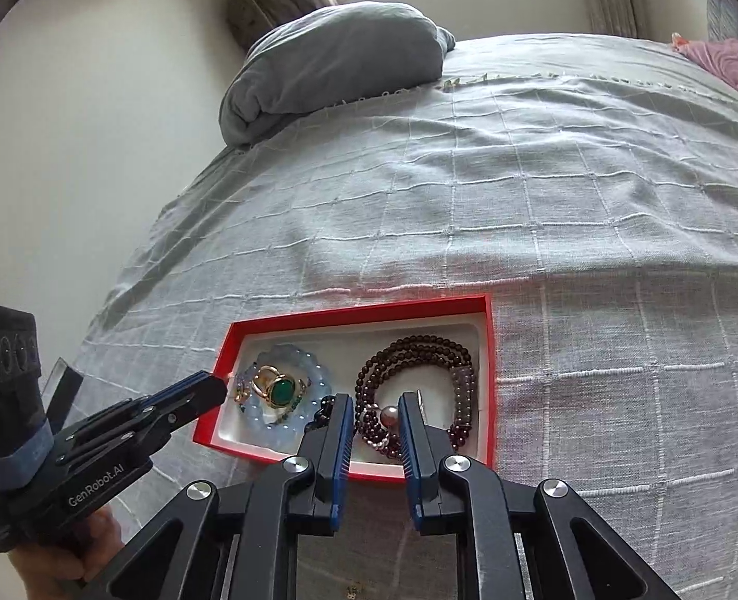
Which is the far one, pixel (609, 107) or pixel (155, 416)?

pixel (609, 107)

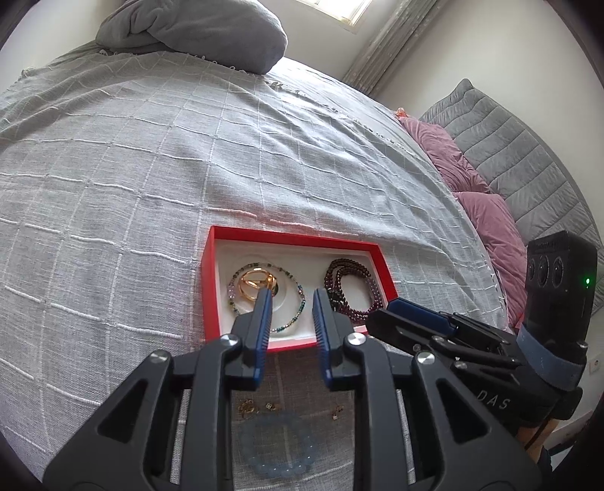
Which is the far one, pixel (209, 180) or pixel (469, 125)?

pixel (469, 125)

